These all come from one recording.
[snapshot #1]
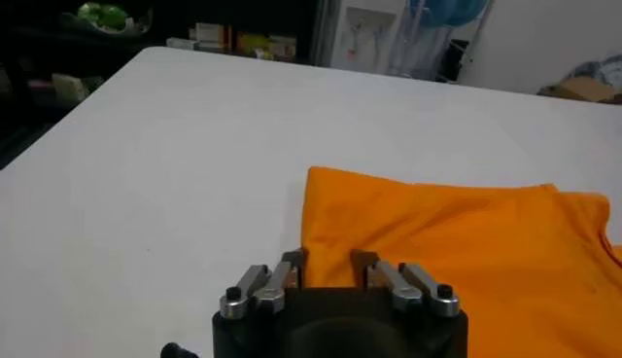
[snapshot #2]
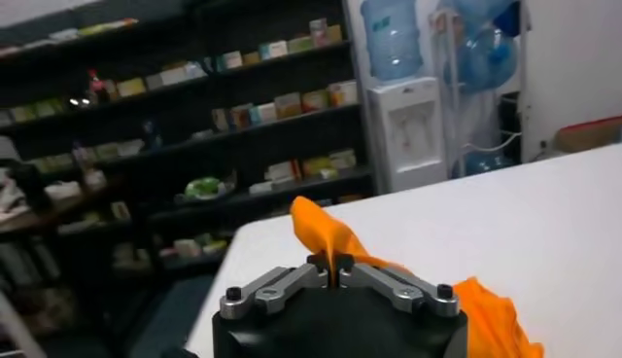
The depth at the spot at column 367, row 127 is 182 centimeters.
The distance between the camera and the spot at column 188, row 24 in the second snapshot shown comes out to 174 centimeters.
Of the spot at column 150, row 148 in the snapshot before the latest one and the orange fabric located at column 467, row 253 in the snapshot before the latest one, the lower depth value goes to the orange fabric located at column 467, row 253 in the snapshot before the latest one.
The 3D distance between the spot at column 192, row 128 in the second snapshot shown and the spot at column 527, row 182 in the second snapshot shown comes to 184 centimeters.
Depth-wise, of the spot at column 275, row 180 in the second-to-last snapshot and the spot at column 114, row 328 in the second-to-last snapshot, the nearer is the spot at column 114, row 328 in the second-to-last snapshot.
